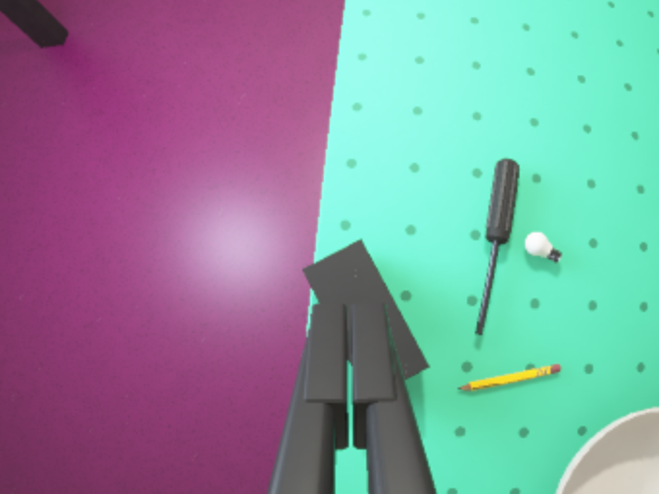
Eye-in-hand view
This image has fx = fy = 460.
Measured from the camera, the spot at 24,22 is 114.7 centimeters away.
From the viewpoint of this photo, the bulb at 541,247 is 37.1 centimeters away.
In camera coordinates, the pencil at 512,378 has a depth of 36.7 centimeters.
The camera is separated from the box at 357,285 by 33.8 centimeters.
